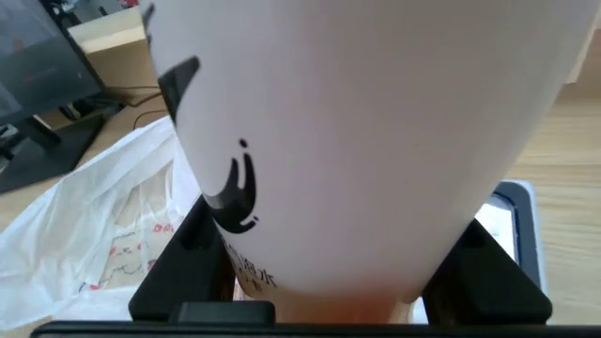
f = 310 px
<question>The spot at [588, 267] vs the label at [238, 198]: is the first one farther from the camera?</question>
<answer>yes</answer>
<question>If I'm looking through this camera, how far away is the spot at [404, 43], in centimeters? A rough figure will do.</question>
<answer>4 centimeters</answer>
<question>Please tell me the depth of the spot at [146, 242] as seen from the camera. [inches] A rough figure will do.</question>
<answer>16 inches</answer>
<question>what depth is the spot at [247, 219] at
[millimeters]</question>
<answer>63 millimeters</answer>
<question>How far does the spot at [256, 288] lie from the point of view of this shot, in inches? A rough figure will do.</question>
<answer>3 inches</answer>
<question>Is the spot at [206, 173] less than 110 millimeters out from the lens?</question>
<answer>yes</answer>
